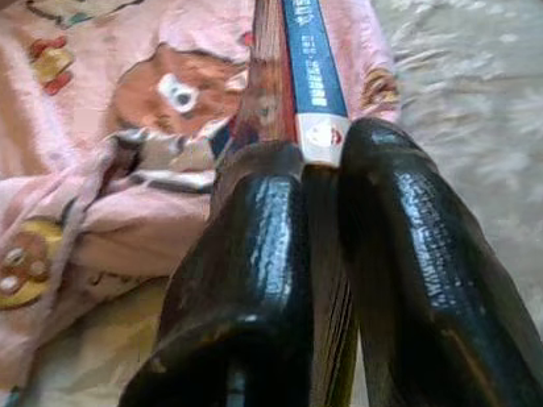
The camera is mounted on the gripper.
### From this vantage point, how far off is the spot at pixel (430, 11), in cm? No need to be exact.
roughly 75 centimetres

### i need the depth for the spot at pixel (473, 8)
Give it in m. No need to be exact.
roughly 0.74 metres

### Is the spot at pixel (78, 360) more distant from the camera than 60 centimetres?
no

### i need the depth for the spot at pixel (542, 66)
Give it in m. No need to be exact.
roughly 0.64 metres

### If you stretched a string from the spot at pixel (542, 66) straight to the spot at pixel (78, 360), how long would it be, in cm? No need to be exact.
roughly 61 centimetres

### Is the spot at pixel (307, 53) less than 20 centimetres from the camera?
yes

